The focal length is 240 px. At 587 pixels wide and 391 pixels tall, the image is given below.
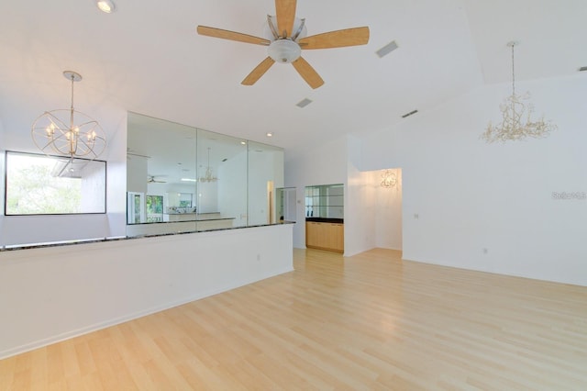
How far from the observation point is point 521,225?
4664mm

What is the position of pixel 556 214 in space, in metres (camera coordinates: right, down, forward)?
(4.71, 0.34, 4.36)

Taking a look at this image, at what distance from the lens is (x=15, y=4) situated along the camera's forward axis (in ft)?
6.63

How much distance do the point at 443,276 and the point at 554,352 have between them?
2394 millimetres

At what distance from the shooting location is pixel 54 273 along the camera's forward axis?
100 inches

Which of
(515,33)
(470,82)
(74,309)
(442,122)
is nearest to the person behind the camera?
(74,309)

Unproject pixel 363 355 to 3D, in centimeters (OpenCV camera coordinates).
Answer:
(64, 147, 223)

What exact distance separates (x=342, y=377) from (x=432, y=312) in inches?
71.8

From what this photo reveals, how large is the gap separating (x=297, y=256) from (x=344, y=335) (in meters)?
3.90

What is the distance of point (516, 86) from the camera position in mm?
4699

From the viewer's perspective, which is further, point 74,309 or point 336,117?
point 336,117

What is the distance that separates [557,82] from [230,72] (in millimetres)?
5726

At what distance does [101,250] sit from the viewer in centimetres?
285

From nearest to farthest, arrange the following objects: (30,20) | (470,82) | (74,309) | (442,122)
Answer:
(30,20)
(74,309)
(470,82)
(442,122)

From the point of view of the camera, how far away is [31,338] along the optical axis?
7.87 ft

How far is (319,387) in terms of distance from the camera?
185cm

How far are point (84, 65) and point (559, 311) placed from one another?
21.4ft

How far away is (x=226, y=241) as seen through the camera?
4102mm

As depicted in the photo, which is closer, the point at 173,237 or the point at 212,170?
the point at 173,237

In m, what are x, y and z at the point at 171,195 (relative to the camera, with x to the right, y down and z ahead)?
(-2.15, -0.01, 4.27)

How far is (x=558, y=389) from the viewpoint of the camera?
183 cm

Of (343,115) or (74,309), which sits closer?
(74,309)

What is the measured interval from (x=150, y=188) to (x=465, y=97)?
21.1ft
